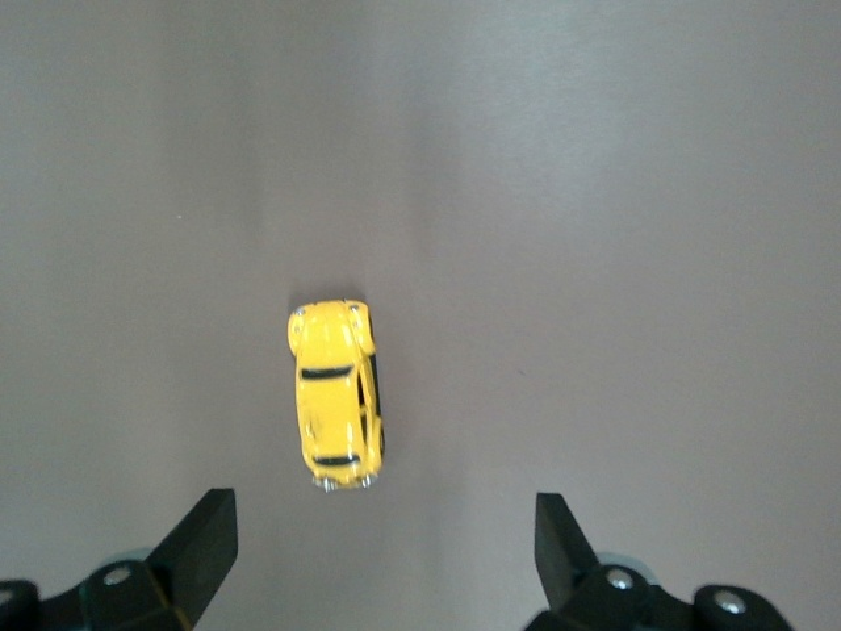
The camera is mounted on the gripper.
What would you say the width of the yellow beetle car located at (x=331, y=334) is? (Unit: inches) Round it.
Somewhere near 2 in.
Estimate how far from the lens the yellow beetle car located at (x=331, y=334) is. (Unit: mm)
I'd estimate 273 mm.
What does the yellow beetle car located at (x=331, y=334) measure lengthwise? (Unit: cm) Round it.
My estimate is 11 cm.
